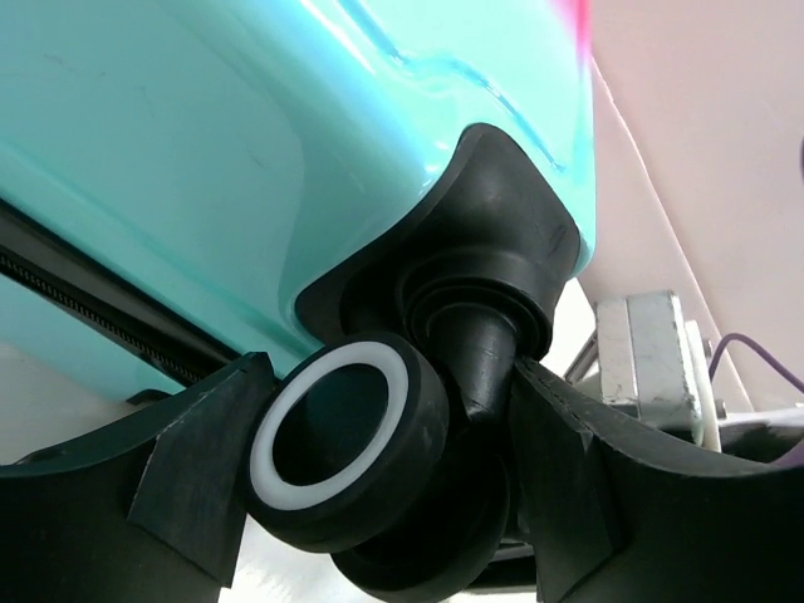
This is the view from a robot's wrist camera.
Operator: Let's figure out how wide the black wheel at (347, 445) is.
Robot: 1.9 inches or so.
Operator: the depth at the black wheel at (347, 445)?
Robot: Around 4.2 inches.
